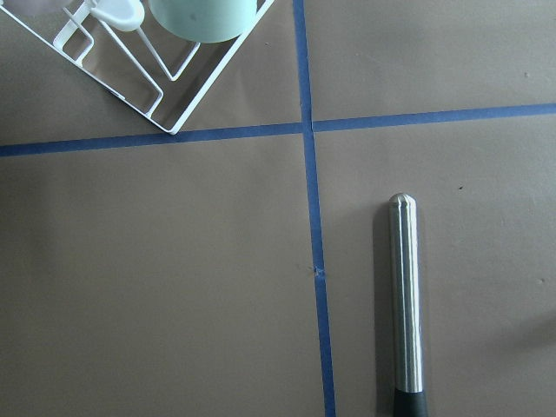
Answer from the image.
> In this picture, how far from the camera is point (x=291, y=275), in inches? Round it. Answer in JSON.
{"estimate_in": 14}
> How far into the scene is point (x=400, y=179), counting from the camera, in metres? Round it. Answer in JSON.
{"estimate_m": 0.37}
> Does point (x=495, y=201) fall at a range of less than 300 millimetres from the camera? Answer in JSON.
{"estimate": false}
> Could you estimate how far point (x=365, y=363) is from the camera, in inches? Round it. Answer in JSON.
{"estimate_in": 14}
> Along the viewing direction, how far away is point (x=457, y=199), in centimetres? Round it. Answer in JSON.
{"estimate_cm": 37}
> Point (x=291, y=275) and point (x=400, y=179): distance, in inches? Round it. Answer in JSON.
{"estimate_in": 5}
